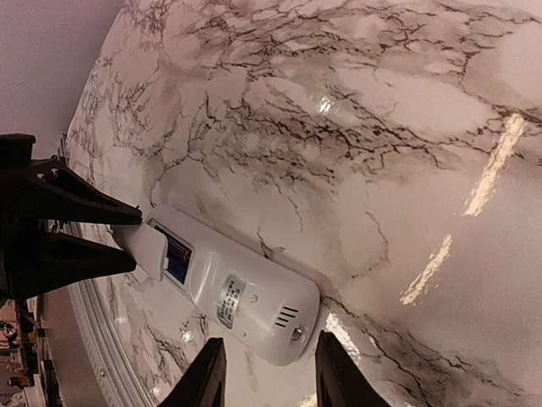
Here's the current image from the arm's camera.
Estimate how far from the lens pixel column 152, row 255 is. (Unit: centimetres) -> Approx. 14.9 centimeters.
Give me the depth of pixel column 465, row 142. (Unit: centimetres) -> Approx. 9.3 centimeters.
does pixel column 295, row 205 exceed 5.9 centimeters in distance from the camera -> Yes.
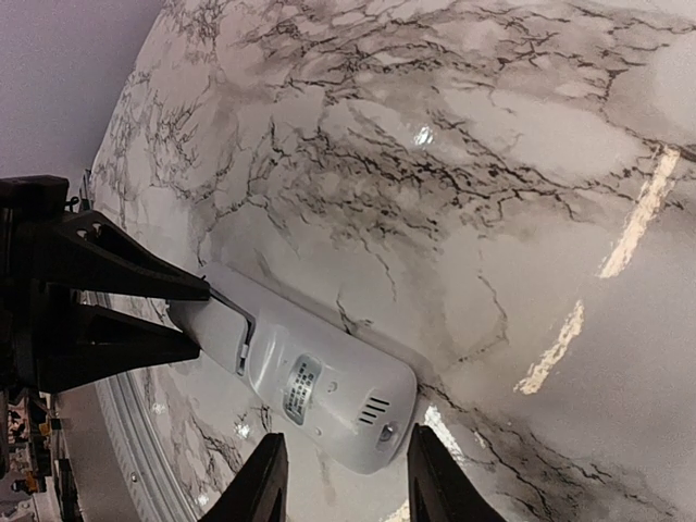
Estimate how far from the lens pixel column 317, row 450 is. (Unit: centimetres) -> Approx. 14.8 centimeters.
Give me the depth of pixel column 631, row 193. (Unit: centimetres) -> Approx. 8.5 centimeters.
does pixel column 475, row 430 exceed 6 centimeters in distance from the camera -> Yes.
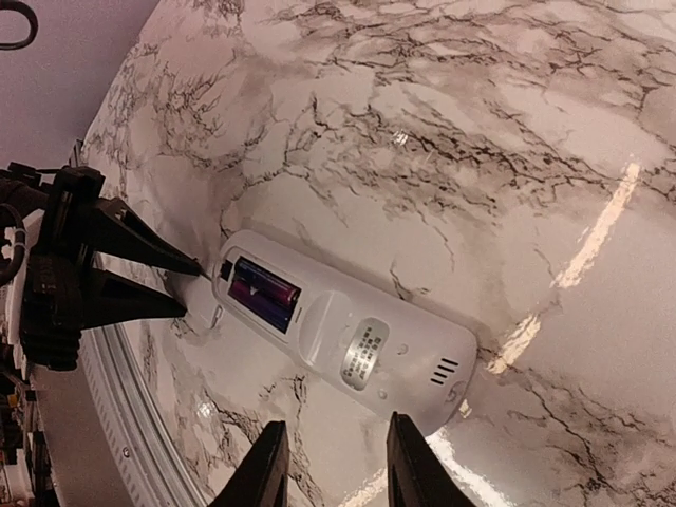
Estimate how far from the lens pixel column 68, row 469 is. (Unit: centimetres) -> Approx. 39.7 centimeters.
Give me the depth of pixel column 115, row 280. (Unit: centimetres) -> Approx. 22.0 centimeters.
does pixel column 321, row 258 exceed 10 centimeters in distance from the camera -> Yes.
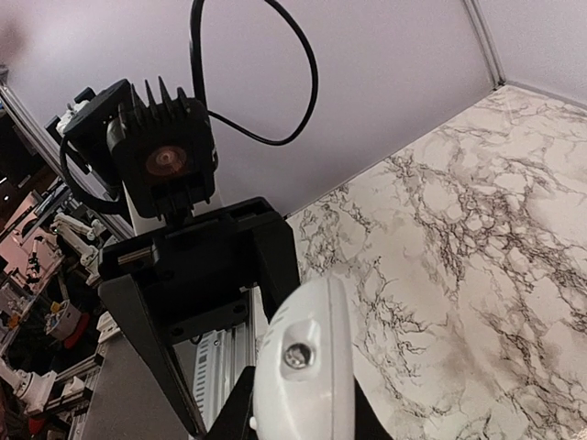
Estimate how far from the lens pixel column 554, row 187 is. (Unit: centimetres) -> Approx. 32.7 centimeters.
Give me the depth of pixel column 448, row 37. (Unit: centimetres) -> Approx. 59.2 centimeters.
does pixel column 397, row 40 exceed 100 centimeters in distance from the camera -> No.
